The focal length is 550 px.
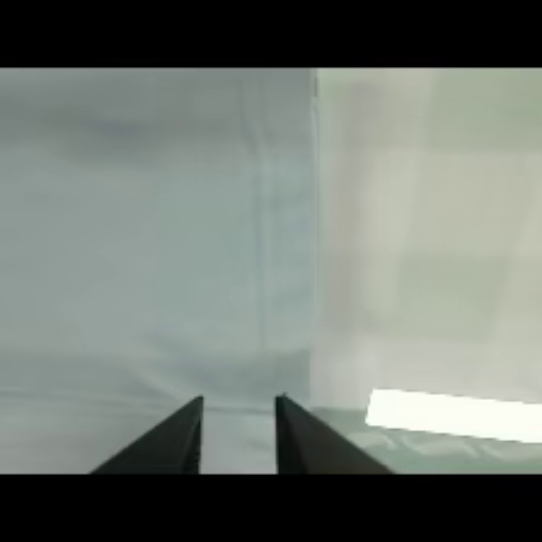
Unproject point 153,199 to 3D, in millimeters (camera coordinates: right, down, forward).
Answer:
(-31, -40, 215)

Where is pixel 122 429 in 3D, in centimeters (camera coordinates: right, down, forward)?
(-5.6, 6.3, 27.5)

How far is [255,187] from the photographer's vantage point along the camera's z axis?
208 millimetres

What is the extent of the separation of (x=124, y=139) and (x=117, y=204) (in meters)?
0.026

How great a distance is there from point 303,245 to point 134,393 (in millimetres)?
110

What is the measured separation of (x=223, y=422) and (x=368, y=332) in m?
0.083

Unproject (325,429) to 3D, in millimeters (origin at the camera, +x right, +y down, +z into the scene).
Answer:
(26, 37, 162)

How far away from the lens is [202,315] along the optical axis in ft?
0.781

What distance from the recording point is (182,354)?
0.249 metres

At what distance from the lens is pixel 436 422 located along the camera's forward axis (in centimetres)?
25.1

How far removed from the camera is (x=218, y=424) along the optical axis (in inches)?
10.48

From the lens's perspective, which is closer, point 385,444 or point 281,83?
point 281,83

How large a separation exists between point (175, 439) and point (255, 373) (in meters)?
0.099

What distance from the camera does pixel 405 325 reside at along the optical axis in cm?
22.8

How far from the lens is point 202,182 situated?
209mm

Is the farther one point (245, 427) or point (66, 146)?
point (245, 427)

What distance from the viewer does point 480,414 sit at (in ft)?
0.807

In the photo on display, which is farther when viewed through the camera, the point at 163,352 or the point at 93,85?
the point at 163,352

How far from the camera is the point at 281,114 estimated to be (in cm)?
19.4

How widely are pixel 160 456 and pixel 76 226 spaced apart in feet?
0.384

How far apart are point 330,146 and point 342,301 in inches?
2.49
